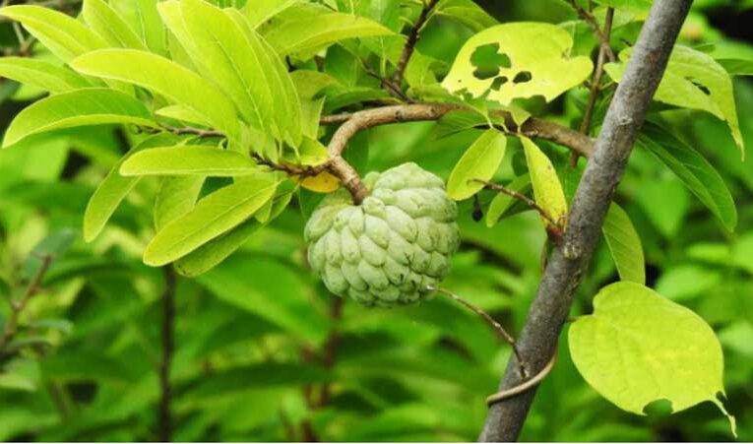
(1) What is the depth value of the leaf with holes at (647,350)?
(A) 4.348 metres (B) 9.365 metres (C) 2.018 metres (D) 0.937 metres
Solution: (D) 0.937 metres
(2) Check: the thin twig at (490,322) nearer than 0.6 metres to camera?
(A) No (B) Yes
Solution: (A) No
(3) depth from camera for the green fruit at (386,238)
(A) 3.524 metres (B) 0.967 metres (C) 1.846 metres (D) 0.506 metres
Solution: (B) 0.967 metres
